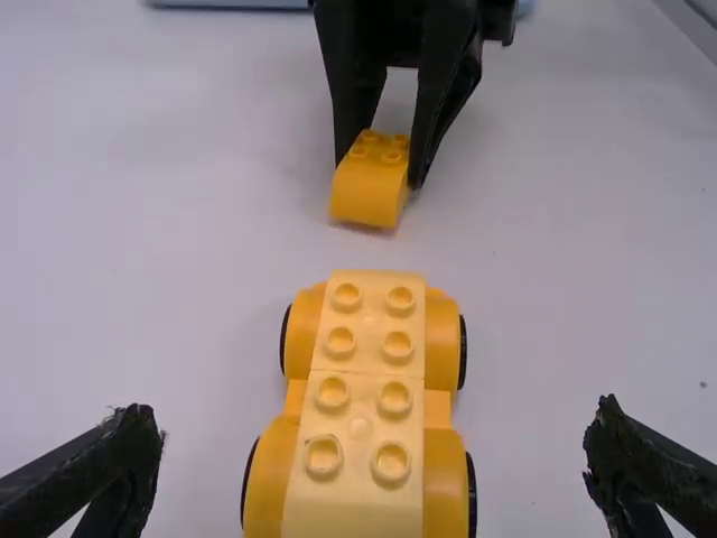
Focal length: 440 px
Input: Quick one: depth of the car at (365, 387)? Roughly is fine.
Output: The depth of the car at (365, 387) is 5 inches.
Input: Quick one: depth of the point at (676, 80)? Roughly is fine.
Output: The depth of the point at (676, 80) is 12 inches.
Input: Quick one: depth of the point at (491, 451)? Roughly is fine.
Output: The depth of the point at (491, 451) is 6 inches.
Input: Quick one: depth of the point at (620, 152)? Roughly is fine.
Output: The depth of the point at (620, 152) is 10 inches.
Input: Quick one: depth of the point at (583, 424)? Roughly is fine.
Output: The depth of the point at (583, 424) is 6 inches.
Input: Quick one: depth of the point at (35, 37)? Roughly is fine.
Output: The depth of the point at (35, 37) is 15 inches.
